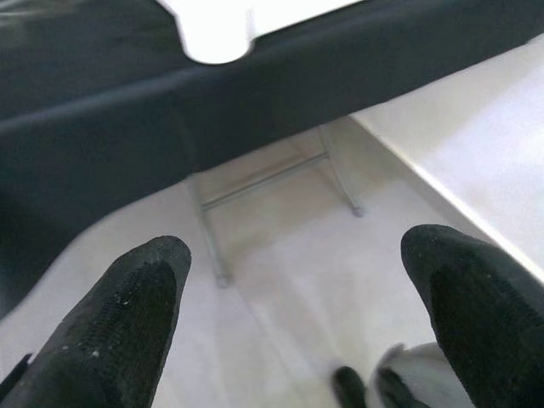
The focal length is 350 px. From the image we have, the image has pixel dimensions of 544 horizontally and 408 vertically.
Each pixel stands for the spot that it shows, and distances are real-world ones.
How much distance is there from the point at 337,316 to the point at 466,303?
868 millimetres

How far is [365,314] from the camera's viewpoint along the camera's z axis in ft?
2.913

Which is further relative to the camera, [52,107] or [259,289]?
[259,289]

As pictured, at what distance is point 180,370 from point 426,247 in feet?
2.850

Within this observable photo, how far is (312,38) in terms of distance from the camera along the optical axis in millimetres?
317

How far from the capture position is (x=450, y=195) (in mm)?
976

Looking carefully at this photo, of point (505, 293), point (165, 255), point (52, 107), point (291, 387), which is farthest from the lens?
point (291, 387)

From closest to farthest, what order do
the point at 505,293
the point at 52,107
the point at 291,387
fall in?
the point at 505,293 < the point at 52,107 < the point at 291,387

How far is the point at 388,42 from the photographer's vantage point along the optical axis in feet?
1.179

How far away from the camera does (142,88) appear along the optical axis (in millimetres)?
278

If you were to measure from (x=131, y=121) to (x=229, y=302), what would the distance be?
0.713 metres

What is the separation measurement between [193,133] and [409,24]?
253 mm

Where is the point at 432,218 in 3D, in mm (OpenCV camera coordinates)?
(490, 39, 1060)

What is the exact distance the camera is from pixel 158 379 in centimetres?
7.7

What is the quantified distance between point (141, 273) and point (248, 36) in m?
0.277

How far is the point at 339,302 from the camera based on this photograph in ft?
2.986

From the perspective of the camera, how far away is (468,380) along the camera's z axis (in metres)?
0.071

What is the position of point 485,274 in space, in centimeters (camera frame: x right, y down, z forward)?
(4.3, 1.4, 6.9)

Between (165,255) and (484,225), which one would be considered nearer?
(165,255)

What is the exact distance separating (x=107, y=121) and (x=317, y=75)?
0.658 feet

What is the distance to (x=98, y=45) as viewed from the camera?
12.47 inches

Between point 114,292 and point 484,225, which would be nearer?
point 114,292

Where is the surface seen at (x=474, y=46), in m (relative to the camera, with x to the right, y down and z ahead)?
(0.248, -0.197, 0.419)
